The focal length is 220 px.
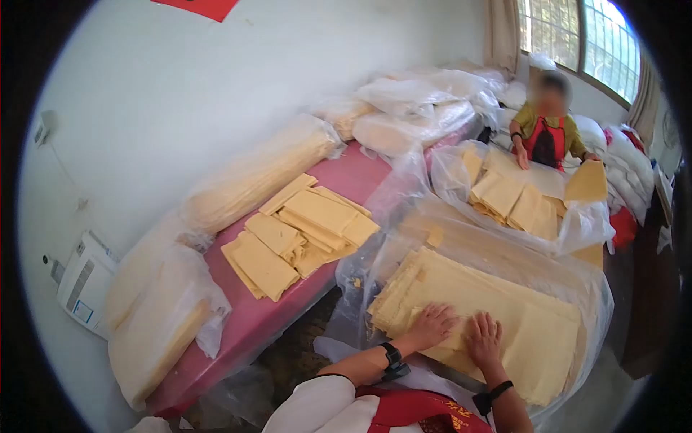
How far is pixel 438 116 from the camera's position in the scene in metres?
0.93

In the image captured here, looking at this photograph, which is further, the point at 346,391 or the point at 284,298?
the point at 284,298

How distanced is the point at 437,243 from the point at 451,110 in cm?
71.5

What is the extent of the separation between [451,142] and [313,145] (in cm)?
70.9

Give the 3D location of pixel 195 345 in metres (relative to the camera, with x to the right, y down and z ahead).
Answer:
(-0.530, 0.421, 0.506)

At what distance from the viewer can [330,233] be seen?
0.66m

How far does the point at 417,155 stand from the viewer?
76.1 cm

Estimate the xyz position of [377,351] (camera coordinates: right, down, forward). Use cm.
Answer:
(5.5, 30.0, 44.0)

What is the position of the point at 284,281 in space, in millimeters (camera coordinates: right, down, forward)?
(-201, 178, 606)

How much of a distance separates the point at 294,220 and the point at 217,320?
423mm

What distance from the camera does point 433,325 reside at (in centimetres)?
51.9

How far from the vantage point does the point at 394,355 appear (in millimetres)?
446

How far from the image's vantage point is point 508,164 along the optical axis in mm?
935

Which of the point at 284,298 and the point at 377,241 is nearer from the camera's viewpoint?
the point at 284,298

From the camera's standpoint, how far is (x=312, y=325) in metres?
1.12

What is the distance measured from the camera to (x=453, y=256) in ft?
2.45

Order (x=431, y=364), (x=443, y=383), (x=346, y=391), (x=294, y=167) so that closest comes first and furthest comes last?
(x=346, y=391)
(x=443, y=383)
(x=431, y=364)
(x=294, y=167)

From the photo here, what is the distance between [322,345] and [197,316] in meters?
0.41

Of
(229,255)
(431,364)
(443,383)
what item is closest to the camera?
(443,383)

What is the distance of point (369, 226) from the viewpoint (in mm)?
670

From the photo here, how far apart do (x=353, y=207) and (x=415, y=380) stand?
0.55 metres

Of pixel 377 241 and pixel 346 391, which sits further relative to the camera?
pixel 377 241

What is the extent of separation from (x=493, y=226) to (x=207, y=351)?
107.5 cm
